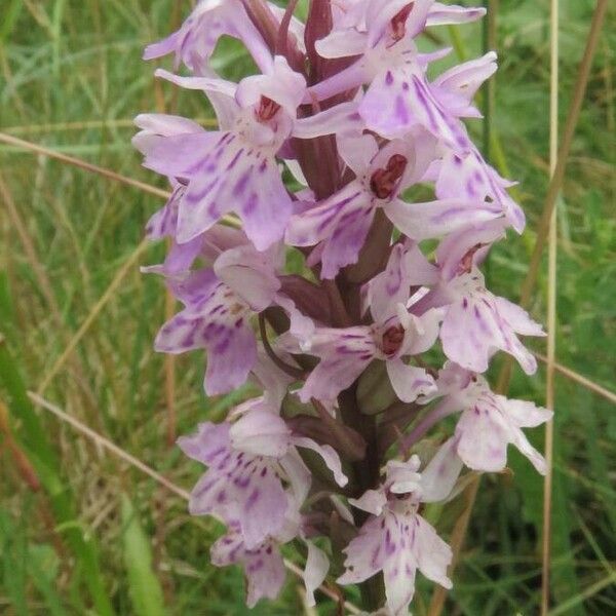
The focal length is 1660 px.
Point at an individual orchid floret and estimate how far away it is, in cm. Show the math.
Position in the image: (230, 155)
Endpoints: (187, 241), (277, 56)
Size in pixels = √((277 − 187)² + (241 − 56)²) = 206 px
Physical size ≈ 1.5 cm
Depth = focal length × physical size / size in pixels = 1660 × 1.5 / 206 = 12.1 cm
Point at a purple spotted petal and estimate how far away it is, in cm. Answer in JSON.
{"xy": [214, 337], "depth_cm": 12.9}
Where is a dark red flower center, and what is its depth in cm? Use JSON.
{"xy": [388, 177], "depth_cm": 12.3}
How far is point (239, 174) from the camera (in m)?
0.121
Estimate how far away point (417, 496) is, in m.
0.130
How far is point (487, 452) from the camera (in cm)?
13.0
